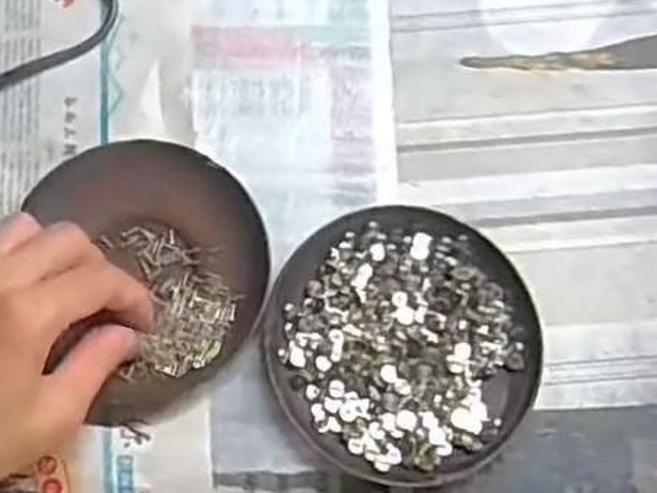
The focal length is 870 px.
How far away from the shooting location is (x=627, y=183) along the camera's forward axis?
16.75 inches

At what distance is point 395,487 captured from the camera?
1.239 ft

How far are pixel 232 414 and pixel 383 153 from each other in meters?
0.14

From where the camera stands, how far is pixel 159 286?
1.272 feet

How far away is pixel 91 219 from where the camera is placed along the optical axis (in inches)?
15.39

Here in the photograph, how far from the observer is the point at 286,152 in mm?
414

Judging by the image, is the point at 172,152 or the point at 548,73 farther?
the point at 548,73

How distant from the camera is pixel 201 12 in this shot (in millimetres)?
435

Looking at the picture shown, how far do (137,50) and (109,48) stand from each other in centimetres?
1.4

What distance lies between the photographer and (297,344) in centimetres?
37.7

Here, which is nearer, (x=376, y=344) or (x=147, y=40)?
(x=376, y=344)

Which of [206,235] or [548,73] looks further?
[548,73]

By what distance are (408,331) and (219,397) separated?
8.7cm

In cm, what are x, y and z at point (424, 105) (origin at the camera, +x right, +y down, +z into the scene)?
(4.6, -7.0, 43.1)

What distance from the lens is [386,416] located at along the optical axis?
372mm

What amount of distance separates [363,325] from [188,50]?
16.4 cm

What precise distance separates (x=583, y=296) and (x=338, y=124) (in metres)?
0.14

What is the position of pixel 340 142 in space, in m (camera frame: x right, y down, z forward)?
(0.005, -0.050, 0.417)

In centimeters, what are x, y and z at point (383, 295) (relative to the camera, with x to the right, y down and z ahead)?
(2.3, 2.1, 38.9)

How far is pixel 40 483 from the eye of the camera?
1.192ft

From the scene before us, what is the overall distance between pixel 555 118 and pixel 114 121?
0.704 feet
